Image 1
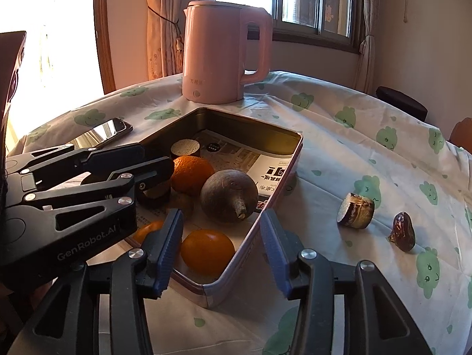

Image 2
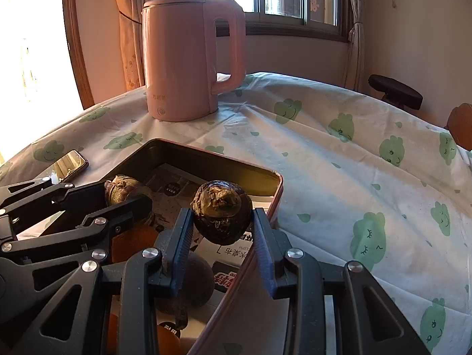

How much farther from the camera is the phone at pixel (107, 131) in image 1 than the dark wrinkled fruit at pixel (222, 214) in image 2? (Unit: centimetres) 20.0 cm
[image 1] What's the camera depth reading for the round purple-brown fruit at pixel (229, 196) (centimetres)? 15.4 cm
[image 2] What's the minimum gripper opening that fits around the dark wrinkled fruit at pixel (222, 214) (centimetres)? 3.6 cm
